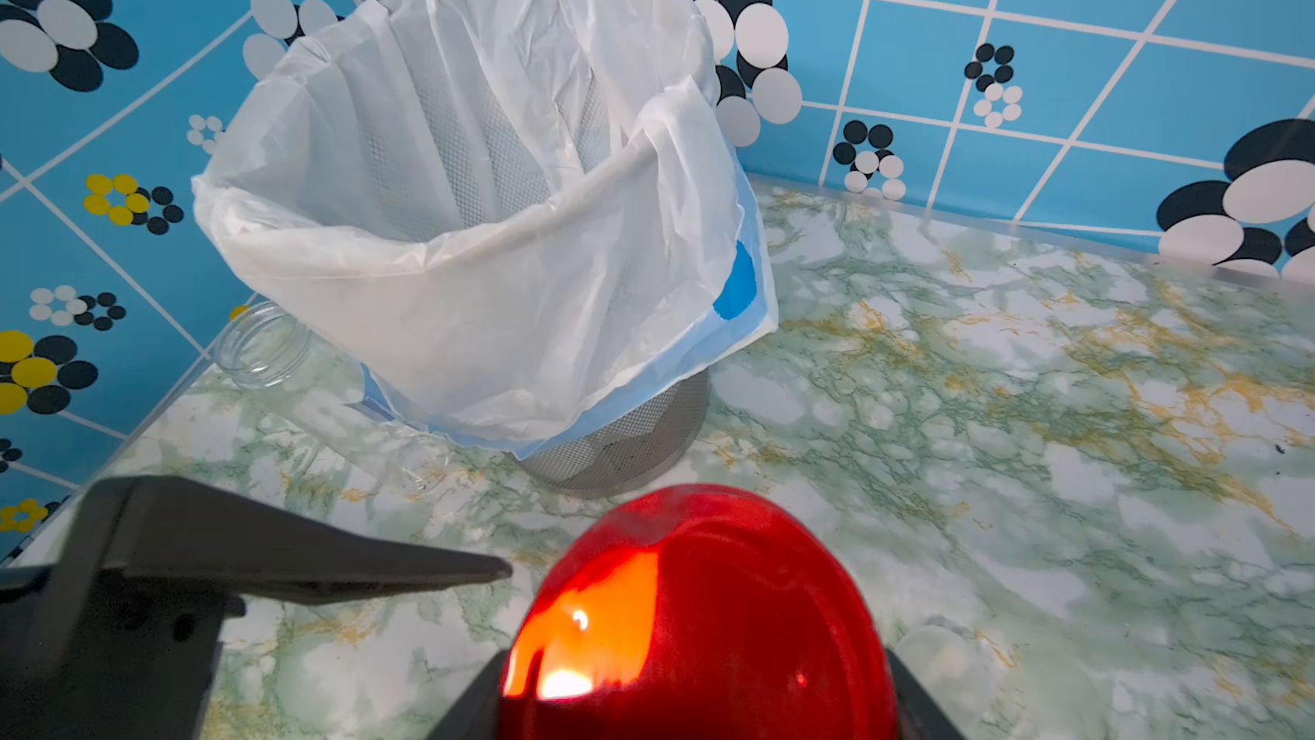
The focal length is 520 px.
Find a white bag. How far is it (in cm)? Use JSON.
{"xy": [383, 249], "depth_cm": 18.7}
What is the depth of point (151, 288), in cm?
54.1
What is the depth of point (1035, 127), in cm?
47.0
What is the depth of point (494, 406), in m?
0.250
